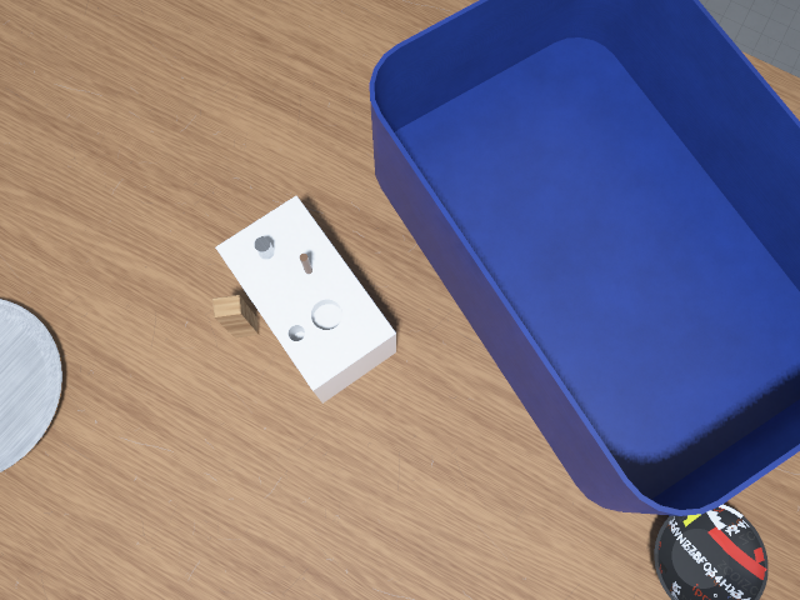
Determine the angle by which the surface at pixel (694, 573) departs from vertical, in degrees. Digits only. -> 90
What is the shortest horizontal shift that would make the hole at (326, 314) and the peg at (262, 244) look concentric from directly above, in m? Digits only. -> 0.070
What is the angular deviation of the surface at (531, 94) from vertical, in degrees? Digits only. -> 90
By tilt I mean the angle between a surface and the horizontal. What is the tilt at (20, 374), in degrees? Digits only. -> 0
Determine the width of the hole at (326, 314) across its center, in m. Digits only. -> 0.024
